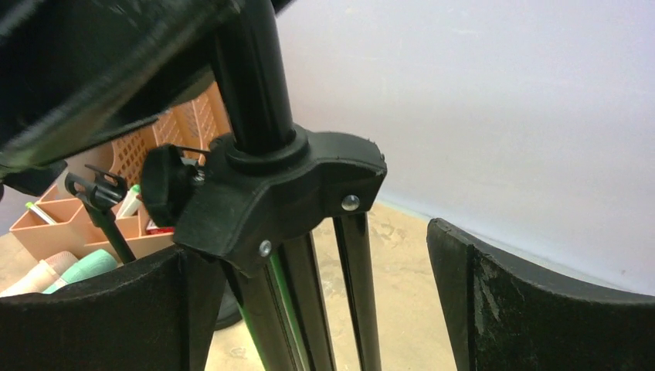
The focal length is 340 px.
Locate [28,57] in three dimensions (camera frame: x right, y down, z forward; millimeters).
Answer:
(-78, -34, 84)

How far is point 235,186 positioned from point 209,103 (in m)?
0.663

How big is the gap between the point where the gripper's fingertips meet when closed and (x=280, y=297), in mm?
39

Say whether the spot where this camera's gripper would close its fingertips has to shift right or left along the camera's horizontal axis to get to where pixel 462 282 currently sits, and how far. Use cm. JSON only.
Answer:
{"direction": "right", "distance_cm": 4.5}

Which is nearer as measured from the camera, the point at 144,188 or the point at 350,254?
the point at 144,188

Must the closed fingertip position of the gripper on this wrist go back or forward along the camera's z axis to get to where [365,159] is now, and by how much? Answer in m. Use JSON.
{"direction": "back", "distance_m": 0.043}

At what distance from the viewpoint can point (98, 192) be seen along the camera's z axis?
355mm

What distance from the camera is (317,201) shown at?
0.106 m

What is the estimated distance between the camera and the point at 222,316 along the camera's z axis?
417mm

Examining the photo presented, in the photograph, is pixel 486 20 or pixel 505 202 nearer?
pixel 486 20

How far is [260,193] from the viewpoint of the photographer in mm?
91

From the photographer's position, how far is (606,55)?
343 mm

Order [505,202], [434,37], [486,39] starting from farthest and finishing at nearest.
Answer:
[505,202], [434,37], [486,39]

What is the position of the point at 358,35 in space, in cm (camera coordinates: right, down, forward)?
(3.8, -23.8, 51.0)

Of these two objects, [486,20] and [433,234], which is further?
[486,20]

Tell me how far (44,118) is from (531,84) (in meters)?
0.454

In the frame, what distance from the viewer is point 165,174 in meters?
0.101

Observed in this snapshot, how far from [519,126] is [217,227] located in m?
0.444

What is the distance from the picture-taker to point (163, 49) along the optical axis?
72 millimetres

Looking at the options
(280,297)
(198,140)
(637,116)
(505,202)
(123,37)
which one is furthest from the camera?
(198,140)

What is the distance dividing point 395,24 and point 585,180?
1.046ft

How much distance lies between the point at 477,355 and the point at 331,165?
0.072 metres

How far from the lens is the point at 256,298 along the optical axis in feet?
0.375

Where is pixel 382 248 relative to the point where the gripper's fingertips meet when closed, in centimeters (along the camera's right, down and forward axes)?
(7.6, 7.2, 36.1)

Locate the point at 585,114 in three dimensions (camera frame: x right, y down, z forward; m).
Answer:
(0.286, -0.088, 0.378)

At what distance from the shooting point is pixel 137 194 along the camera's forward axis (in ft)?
1.655

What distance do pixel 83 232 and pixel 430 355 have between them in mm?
514
